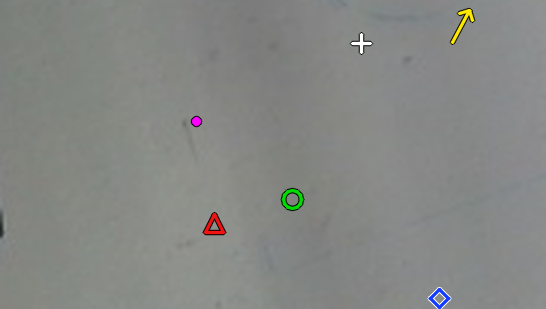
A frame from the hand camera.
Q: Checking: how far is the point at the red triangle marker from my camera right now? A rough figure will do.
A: 24 cm
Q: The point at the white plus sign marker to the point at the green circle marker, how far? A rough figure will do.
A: 6 cm
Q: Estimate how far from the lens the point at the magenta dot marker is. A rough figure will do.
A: 24 cm
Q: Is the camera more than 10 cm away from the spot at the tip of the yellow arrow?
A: Yes
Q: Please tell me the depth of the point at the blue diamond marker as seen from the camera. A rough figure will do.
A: 26 cm
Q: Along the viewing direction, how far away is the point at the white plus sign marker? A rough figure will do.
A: 24 cm
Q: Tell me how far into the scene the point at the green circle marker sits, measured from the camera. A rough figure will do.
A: 25 cm
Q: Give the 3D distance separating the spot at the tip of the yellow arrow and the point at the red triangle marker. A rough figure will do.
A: 12 cm
